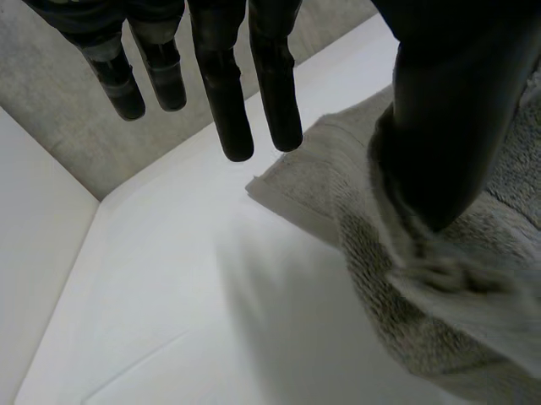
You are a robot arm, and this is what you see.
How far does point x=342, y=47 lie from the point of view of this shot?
648 millimeters
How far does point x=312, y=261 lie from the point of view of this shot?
249 millimeters
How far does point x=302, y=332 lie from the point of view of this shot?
209 millimeters
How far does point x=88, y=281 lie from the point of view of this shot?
443 millimeters
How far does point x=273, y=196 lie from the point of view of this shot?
345 millimeters
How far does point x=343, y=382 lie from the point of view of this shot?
173 millimeters
